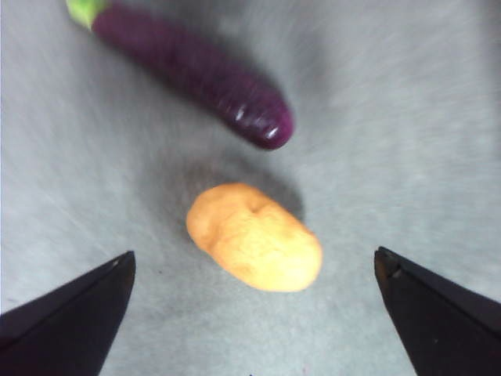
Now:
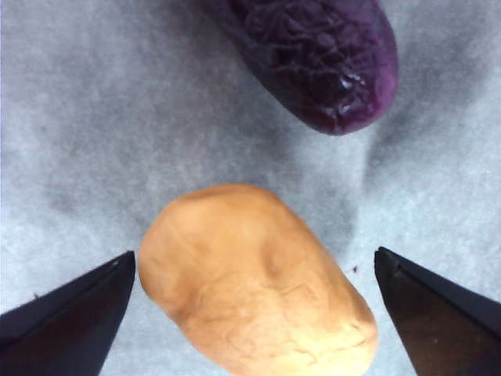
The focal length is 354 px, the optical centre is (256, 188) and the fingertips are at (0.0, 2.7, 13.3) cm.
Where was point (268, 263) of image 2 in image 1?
[250, 206]
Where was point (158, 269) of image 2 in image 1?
[198, 221]
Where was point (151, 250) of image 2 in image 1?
[193, 213]
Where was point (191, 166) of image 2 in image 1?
[204, 184]
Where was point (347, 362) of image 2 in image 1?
[303, 254]
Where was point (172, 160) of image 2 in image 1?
[194, 183]
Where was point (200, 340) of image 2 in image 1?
[224, 253]
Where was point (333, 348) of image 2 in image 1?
[293, 247]
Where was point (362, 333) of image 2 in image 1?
[307, 239]
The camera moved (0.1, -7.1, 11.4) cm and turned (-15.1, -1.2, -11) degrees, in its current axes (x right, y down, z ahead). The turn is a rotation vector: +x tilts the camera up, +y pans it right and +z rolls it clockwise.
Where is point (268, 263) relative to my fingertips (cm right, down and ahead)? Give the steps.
Match in image 1: (250, 206)
Lens distortion: small
Without the rotation = (250, 206) rotated by (15.1, 1.2, 11) degrees = (263, 111)
Disparity in y = 111 − 263 = -152 px
Pixels from centre = 111 − 188 = -77 px
Depth = (focal length × move down − pixels from centre × move ahead) ÷ disparity = (354 × (-7.1) − (-77) × 11.4) ÷ (-152) = (-2513.4 − (-877.8)) ÷ (-152) = -1635.6 ÷ (-152) = 10.8 cm
Right of the camera = (x − centre x) × depth ÷ focal length = (268 − 256) × 10.8 ÷ 354 = 0.4 cm
Down from the camera = (y − centre y) × depth ÷ focal length = (263 − 188) × 10.8 ÷ 354 = 2.3 cm
Offset = (right, down, depth) − fingertips = (0.4, 2.3, 10.8) − (0.0, 2.7, 13.3) = (0.4, -0.4, -2.5) cm
Is that point where the fingertips would close? maybe
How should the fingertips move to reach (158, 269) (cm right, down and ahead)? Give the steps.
Match in image 1: (198, 221)
Lens distortion: small
Without the rotation = (198, 221) rotated by (15.1, 1.2, 11) degrees = (209, 116)
Disparity in y = 116 − 269 = -153 px
Pixels from centre = 116 − 188 = -72 px
Depth = (focal length × move down − pixels from centre × move ahead) ÷ disparity = (354 × (-7.1) − (-72) × 11.4) ÷ (-153) = (-2513.4 − (-820.8)) ÷ (-153) = -1692.6 ÷ (-153) = 11.1 cm
Right of the camera = (x − centre x) × depth ÷ focal length = (158 − 256) × 11.1 ÷ 354 = -3.1 cm
Down from the camera = (y − centre y) × depth ÷ focal length = (269 − 188) × 11.1 ÷ 354 = 2.5 cm
Offset = (right, down, depth) − fingertips = (-3.1, 2.5, 11.1) − (0.0, 2.7, 13.3) = (-3.1, -0.2, -2.2) cm
Is that point where the fingertips would close? maybe
